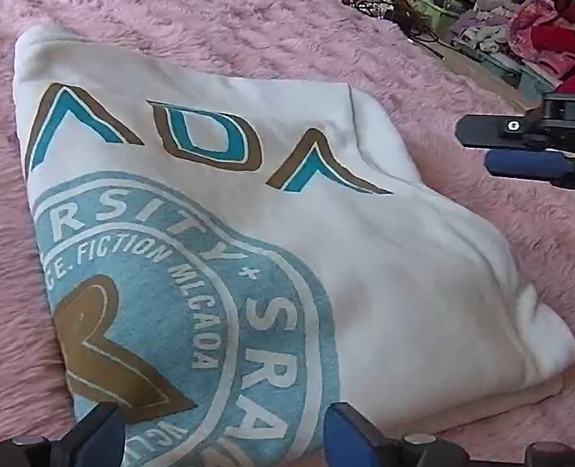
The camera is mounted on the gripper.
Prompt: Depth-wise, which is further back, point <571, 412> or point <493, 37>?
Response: point <493, 37>

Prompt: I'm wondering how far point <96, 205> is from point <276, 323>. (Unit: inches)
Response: 3.8 in

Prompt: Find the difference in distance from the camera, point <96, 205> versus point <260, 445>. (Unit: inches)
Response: 2.5 in

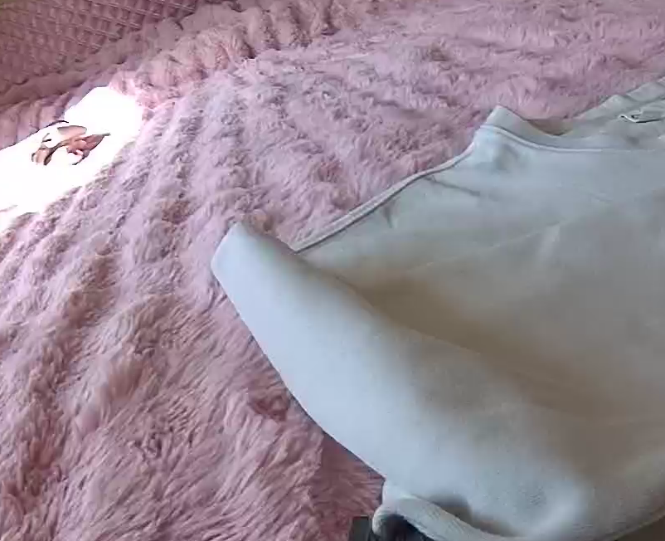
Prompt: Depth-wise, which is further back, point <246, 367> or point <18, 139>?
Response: point <18, 139>

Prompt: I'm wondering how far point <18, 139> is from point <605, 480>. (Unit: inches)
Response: 63.0 in

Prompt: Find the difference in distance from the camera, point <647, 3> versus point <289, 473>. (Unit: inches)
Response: 20.8 in

